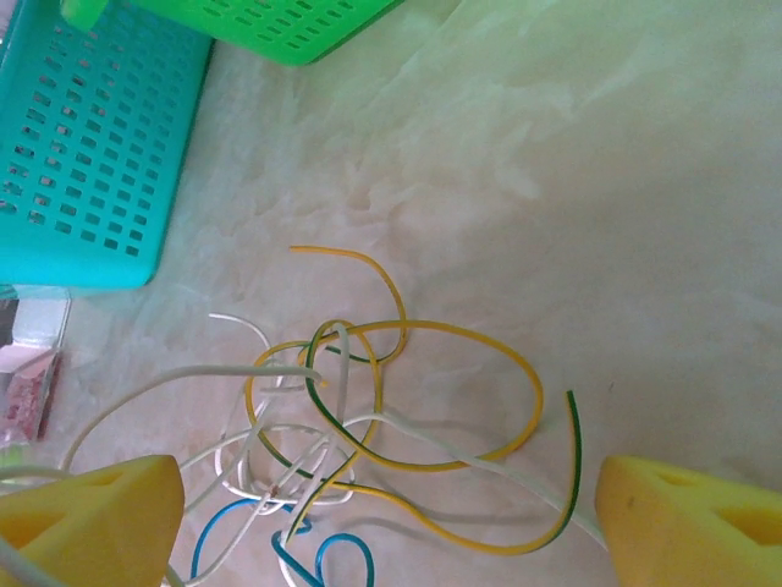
**If the camera turned toward the teal basket at (99, 103) and badly overshot, from which edge of the view would the teal basket at (99, 103) leave, right or left?**
right

**Tapping the teal basket at (99, 103) on its right edge sends it which way, away from the centre or toward the centre of the image?**
away from the centre

